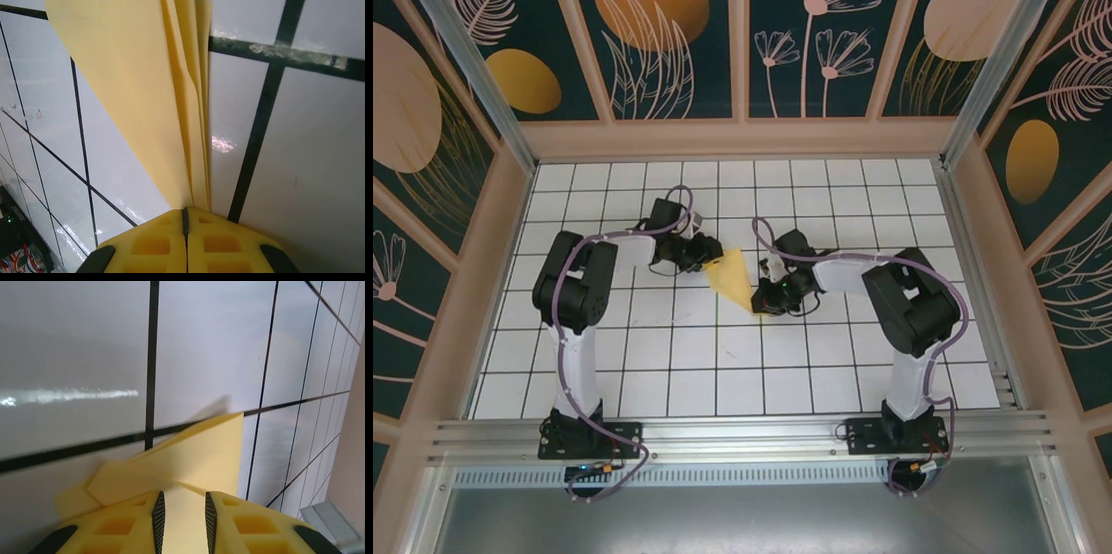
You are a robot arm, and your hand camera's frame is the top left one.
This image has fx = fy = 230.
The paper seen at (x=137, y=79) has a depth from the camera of 7.9 centimetres.
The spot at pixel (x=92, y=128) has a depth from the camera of 12.3 centimetres.
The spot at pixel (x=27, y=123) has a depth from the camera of 19.8 centimetres.
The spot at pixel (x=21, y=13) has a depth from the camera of 13.4 centimetres.
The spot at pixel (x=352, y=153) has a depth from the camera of 4.9 centimetres.
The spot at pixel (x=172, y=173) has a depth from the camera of 8.4 centimetres.
